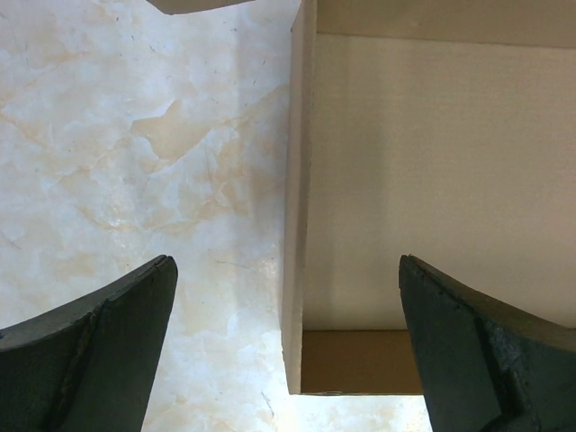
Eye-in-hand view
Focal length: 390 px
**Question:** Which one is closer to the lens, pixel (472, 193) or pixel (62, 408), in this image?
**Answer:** pixel (62, 408)

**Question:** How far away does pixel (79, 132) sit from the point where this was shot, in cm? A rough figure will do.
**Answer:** about 21 cm

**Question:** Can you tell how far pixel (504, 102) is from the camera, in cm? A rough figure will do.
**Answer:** about 22 cm

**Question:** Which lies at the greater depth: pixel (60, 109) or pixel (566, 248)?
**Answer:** pixel (566, 248)

